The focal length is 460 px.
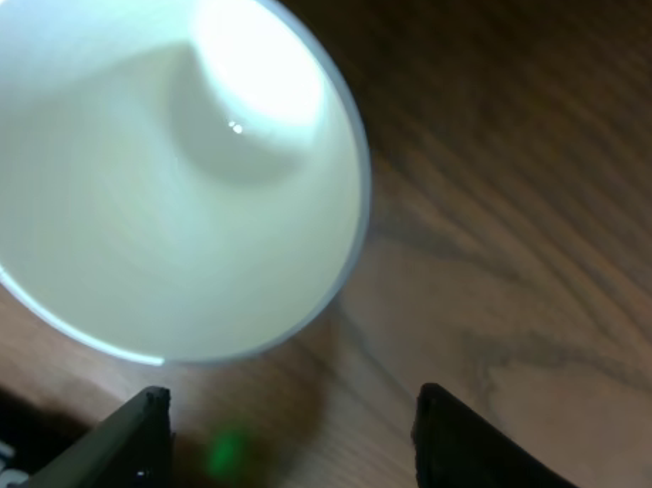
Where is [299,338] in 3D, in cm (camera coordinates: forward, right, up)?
(19.3, -1.2, -3.9)

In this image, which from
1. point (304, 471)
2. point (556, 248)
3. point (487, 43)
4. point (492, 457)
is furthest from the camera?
point (304, 471)

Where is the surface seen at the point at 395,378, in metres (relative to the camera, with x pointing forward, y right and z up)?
(0.198, 0.029, -0.057)

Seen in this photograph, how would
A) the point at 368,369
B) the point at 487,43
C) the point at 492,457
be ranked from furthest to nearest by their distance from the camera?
the point at 368,369, the point at 487,43, the point at 492,457

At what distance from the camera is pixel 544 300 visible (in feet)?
0.585

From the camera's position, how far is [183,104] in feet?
0.472

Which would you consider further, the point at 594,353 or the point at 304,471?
the point at 304,471

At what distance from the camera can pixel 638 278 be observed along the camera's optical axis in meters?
0.173

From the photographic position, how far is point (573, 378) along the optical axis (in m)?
0.193

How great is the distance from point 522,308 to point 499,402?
4.6 cm

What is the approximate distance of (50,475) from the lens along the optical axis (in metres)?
0.057

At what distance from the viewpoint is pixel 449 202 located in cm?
16.4

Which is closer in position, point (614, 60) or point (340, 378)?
point (614, 60)

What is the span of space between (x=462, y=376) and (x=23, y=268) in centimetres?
16.6

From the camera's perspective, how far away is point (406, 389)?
20.0 cm

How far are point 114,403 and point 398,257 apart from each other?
15.5 centimetres

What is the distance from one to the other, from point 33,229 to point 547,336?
0.584 feet

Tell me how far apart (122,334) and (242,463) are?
156 millimetres

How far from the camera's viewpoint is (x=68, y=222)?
0.343ft

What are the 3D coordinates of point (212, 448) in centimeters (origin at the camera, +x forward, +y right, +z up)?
(22.4, -5.7, -10.2)

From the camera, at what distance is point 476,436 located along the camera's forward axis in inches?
2.84

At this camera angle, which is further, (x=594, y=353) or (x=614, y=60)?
(x=594, y=353)

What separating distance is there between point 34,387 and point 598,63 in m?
0.268
